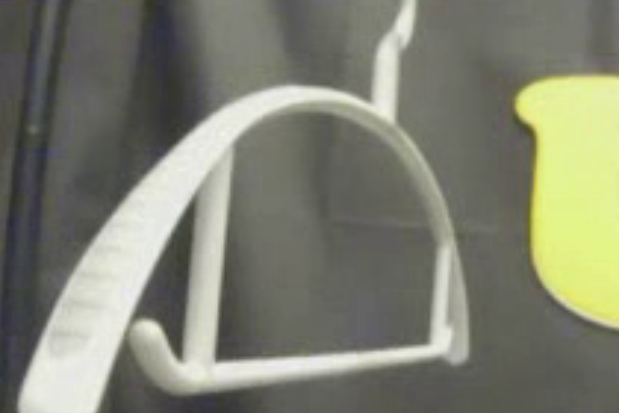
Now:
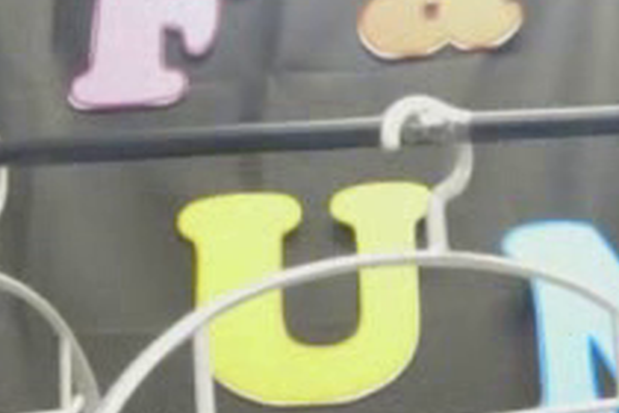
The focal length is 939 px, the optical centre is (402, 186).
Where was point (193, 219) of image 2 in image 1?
[533, 102]
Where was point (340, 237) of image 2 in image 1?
out of view
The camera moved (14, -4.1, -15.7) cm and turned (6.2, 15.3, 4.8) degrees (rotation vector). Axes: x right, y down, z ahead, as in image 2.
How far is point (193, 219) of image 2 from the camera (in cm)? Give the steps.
Same point in image 1: (533, 102)
Lens distortion: too large to triangulate
Depth ≈ 120.6 cm
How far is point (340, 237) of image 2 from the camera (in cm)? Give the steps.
Same point in image 1: out of view, so can't triangulate
Depth ≈ 117.7 cm
